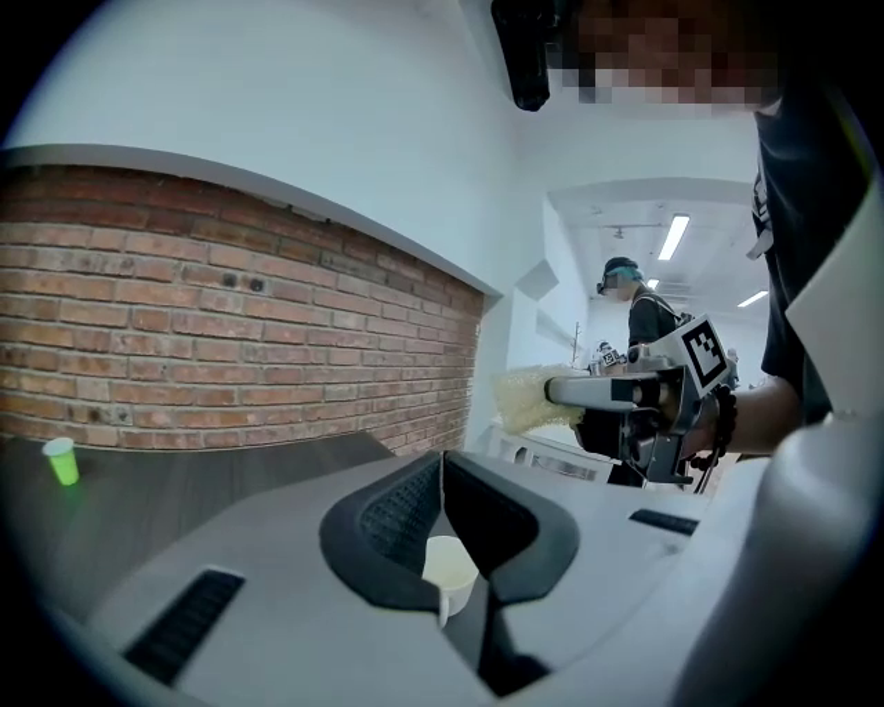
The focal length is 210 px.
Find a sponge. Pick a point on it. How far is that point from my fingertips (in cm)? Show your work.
Where the fingertips would meet: pixel (456, 446), depth ≈ 11.0 cm
Sponge: pixel (518, 401), depth ≈ 18.1 cm
Forward = object depth - fingertip depth = 18.1 - 11.0 = 7.1 cm
Right of the fingertips ≈ 6.1 cm
Down from the fingertips ≈ -0.7 cm
Total distance = sqrt(forward^2 + right^2 + down^2) = sqrt(7.1^2 + 6.1^2 + (-0.7)^2) = 9.4 cm
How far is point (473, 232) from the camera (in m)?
0.892
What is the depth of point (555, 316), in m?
2.209
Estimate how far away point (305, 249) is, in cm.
52.6
